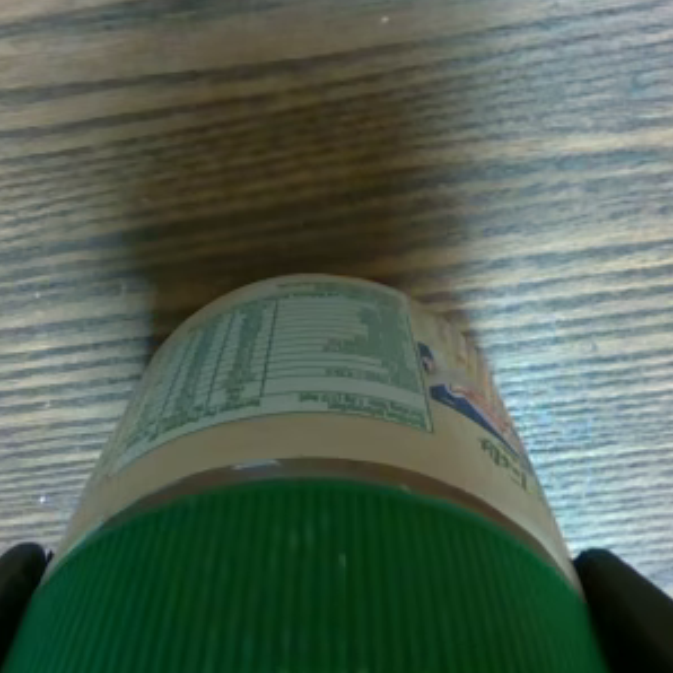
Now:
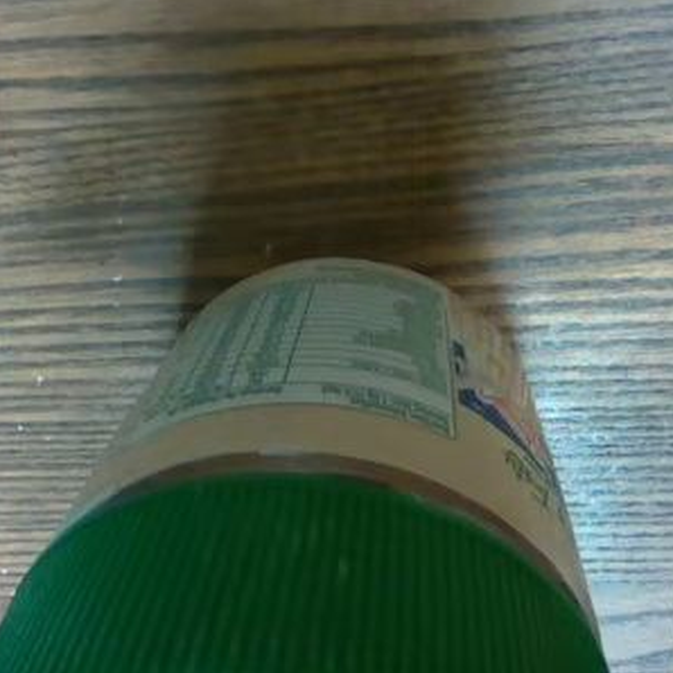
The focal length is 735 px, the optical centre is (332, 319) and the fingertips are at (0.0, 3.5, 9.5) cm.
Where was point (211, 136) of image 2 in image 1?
[57, 185]
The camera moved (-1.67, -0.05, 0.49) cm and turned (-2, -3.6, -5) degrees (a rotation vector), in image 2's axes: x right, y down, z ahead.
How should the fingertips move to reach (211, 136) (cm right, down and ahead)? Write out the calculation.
In image 1: (57, 185)
Lens distortion: small
Corrected for the turn = (57, 185) rotated by (2, 3.6, 5) degrees = (120, 140)
Disparity in x = 120 - 211 = -91 px
Pixels from centre = 120 - 332 = -212 px
Depth = (focal length × move right - pixels from centre × move ahead) / disparity = (735 × (-1.67) - (-212) × 0.49) / (-91) = (-1227.45 - (-103.88)) / (-91) = -1123.57 / (-91) = 12.3 cm
Right of the camera = (x - centre x) × depth / focal length = (211 - 332) × 12.3 / 735 = -2.0 cm
Down from the camera = (y - centre y) × depth / focal length = (136 - 319) × 12.3 / 735 = -3.1 cm
Offset = (right, down, depth) - fingertips = (-2.0, -3.1, 12.3) - (0.0, 3.5, 9.5) = (-2.0, -6.6, 2.8) cm
Would the fingertips close on that exact spot? no
